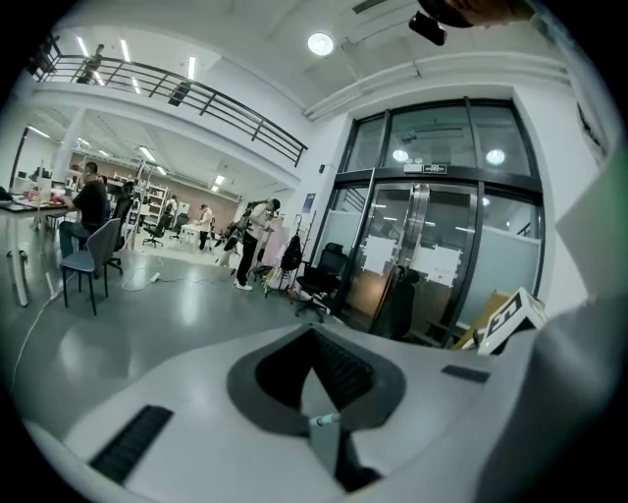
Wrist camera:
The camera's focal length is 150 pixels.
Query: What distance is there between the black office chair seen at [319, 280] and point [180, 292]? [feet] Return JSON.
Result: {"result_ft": 6.6}
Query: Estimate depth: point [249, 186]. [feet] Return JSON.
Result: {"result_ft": 14.0}
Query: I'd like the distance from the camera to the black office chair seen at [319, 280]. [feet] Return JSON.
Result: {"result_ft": 7.8}
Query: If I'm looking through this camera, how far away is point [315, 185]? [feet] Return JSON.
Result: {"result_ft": 9.9}
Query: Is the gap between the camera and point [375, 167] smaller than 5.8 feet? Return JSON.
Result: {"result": false}
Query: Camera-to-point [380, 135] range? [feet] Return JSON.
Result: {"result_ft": 8.4}
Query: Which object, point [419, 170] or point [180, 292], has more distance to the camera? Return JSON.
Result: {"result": "point [419, 170]"}
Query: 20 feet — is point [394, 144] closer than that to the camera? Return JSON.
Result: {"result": true}
